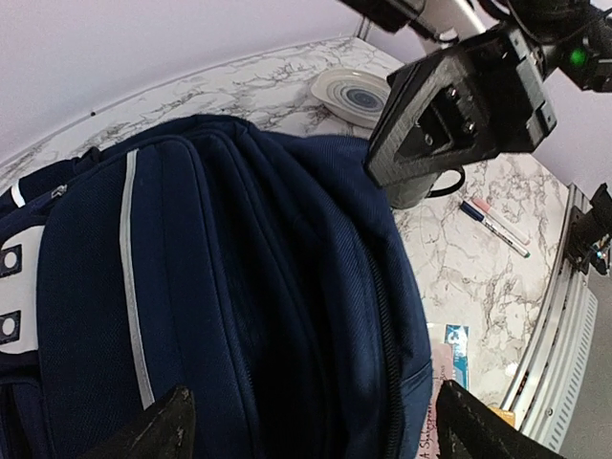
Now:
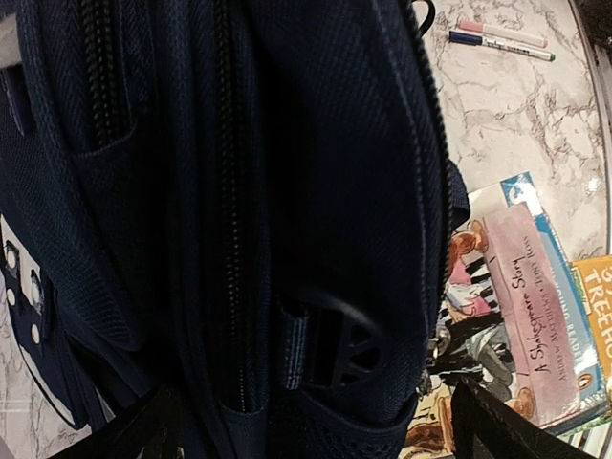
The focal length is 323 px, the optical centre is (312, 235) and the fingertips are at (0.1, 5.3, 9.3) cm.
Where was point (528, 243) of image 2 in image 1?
[443, 370]
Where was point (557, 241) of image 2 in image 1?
[467, 381]
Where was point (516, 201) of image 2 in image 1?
[451, 341]
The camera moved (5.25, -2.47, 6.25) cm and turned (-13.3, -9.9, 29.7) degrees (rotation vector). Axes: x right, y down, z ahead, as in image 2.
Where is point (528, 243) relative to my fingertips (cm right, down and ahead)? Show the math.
Same point in image 1: (443, 370)
Lens distortion: too large to triangulate
Depth by eye ≈ 15.3 cm
Right of the camera ≈ 12.1 cm
Down from the camera ≈ 0.4 cm
From the fingertips = (right, down, depth) − fingertips = (12.1, 0.4, 15.3) − (0.1, 5.3, 9.3) = (12.0, -4.9, 6.0) cm
Is that point where the fingertips would close? no
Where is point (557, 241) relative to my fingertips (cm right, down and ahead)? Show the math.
Same point in image 1: (467, 381)
Lens distortion: too large to triangulate
Depth by eye ≈ 16.6 cm
Right of the camera ≈ 15.7 cm
Down from the camera ≈ 0.4 cm
From the fingertips = (right, down, depth) − fingertips = (15.7, 0.4, 16.6) − (0.1, 5.3, 9.3) = (15.6, -4.9, 7.3) cm
Is that point where the fingertips would close? no
